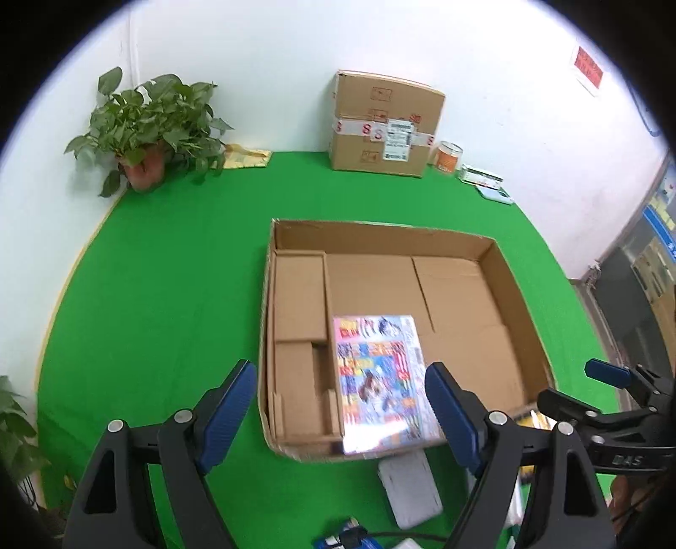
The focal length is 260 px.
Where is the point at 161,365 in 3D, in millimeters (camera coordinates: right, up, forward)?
(-283, -119, 336)

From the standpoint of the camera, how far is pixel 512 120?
646mm

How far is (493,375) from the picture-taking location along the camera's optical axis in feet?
1.232

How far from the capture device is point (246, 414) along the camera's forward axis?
318mm

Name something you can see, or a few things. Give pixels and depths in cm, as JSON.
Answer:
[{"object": "sealed carton", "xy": [385, 123], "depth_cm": 59.4}, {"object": "cardboard divider", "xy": [300, 296], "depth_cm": 36.8}, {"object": "potted plant", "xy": [144, 131], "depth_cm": 39.0}, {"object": "open shallow cardboard box", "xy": [461, 303], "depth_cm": 46.1}, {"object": "colourful flat packet", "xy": [380, 376], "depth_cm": 33.1}, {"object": "grey flat case", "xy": [410, 492], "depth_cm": 25.8}]

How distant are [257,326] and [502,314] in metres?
0.457

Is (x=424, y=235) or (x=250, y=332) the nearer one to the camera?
(x=250, y=332)

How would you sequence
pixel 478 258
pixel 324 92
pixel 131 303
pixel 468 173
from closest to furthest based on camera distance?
1. pixel 131 303
2. pixel 478 258
3. pixel 324 92
4. pixel 468 173

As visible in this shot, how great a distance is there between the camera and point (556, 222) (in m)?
1.059

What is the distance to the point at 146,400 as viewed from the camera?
0.297m

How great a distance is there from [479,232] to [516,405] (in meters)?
0.464

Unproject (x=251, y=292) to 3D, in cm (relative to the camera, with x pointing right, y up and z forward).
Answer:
(-15.1, -0.3, 43.5)

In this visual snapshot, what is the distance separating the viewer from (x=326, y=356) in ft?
1.100

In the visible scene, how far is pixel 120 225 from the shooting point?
1.654 feet

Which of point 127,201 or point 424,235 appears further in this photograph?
point 127,201

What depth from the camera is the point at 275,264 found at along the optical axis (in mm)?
384

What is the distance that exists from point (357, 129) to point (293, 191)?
0.248 m

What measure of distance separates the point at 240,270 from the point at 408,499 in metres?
0.465
